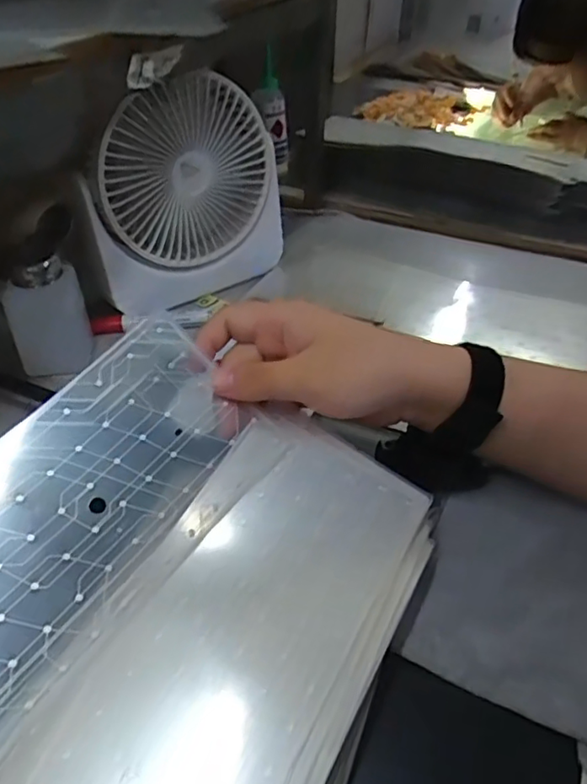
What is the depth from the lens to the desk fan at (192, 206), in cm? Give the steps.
Opposite edges: (176, 76), (176, 307)
Actual size parallel to the image plane ≈ 21.2 cm
Size in pixels = 307 − 76 = 231 px
Focal length ≈ 590 px
Depth = focal length × actual size ÷ size in pixels = 590 × 21.2 ÷ 231 = 54.1 cm
